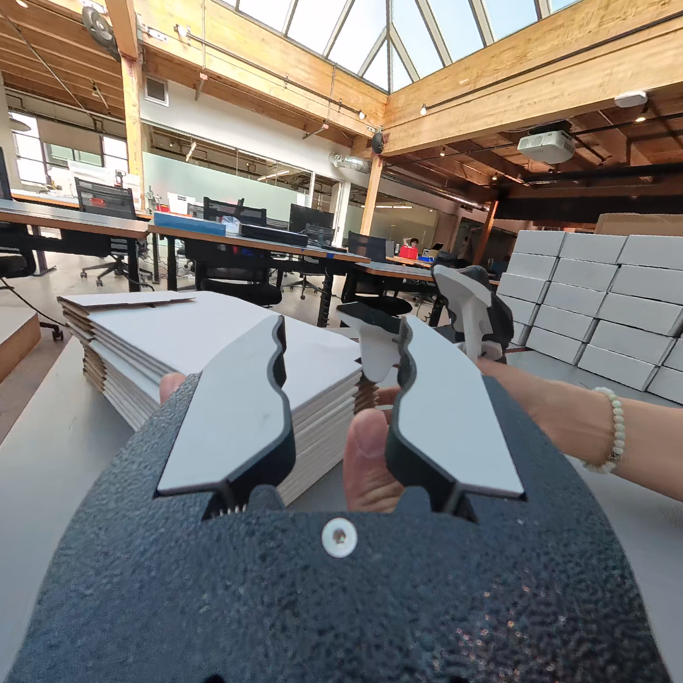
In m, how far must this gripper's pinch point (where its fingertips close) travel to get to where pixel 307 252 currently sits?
1.589

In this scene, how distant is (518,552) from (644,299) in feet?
2.346

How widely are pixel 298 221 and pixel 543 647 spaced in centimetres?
477.4

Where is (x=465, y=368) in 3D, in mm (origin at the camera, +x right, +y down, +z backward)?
(40, 9, -93)

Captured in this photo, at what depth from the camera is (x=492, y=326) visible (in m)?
0.216

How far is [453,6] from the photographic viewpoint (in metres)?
4.477

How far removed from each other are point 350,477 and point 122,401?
0.584ft

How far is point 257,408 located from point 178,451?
2.0 cm

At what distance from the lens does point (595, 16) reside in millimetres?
3352

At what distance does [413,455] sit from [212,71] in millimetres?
6891

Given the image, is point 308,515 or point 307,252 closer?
point 308,515

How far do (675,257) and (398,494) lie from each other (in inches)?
26.73

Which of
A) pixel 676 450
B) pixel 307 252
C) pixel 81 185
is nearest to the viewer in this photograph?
pixel 676 450

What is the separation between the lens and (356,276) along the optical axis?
2.114m

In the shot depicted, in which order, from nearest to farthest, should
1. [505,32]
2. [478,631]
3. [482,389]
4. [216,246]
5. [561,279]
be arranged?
[478,631] → [482,389] → [561,279] → [216,246] → [505,32]

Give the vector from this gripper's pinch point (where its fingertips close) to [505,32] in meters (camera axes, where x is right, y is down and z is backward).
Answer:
(2.526, -4.748, -4.265)

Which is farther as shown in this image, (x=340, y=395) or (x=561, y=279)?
(x=561, y=279)

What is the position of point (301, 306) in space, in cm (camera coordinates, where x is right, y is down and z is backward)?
(-51.8, -44.5, -367.9)

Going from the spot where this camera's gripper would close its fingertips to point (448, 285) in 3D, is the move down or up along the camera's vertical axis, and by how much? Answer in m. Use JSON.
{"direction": "up", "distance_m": 0.024}

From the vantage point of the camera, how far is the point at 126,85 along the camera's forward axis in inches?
171.59

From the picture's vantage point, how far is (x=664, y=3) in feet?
9.493

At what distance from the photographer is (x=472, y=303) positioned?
0.188 meters

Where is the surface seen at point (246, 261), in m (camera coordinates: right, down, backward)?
(-0.529, -0.444, -1.593)

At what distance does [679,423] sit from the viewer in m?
0.208

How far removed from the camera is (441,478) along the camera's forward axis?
6.3 centimetres

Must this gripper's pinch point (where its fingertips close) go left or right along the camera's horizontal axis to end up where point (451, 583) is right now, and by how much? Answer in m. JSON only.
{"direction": "right", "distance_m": 0.017}

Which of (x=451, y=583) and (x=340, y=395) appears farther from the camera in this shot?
(x=340, y=395)
